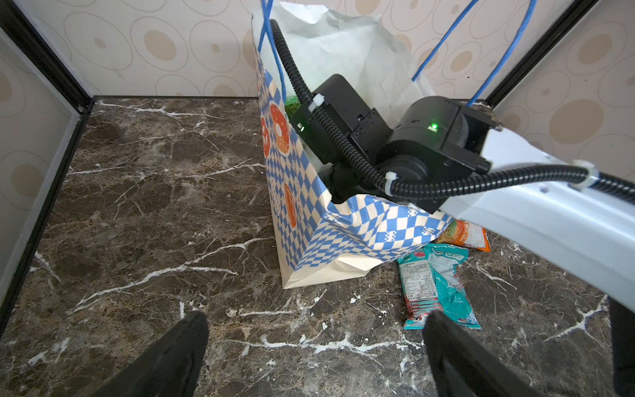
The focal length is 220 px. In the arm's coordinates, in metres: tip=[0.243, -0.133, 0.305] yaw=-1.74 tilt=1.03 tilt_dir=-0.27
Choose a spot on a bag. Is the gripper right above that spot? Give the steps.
Bag: at (333, 240)
Spot straight below the gripper: (284, 337)
Error right in the picture ≈ 0.030 m
Error up in the picture ≈ 0.067 m
Picture right, in the arm's axes = (cos(yaw), sin(yaw)) = (cos(-1.74), sin(-1.74)) = (-0.168, -0.986)
Picture up, in the arm's axes = (-sin(yaw), cos(yaw)) = (0.986, -0.168)
Move = error right · picture right + error up · picture up = 0.030 · (-0.168, -0.986) + 0.067 · (0.986, -0.168) = (0.061, -0.041) m
New position = tip + move = (0.243, -0.133) + (0.061, -0.041) = (0.304, -0.174) m
Length of the move = √(0.061² + (-0.041)²) = 0.073 m
Lined up (within 0.02 m)? 0.073 ≥ 0.02, so no
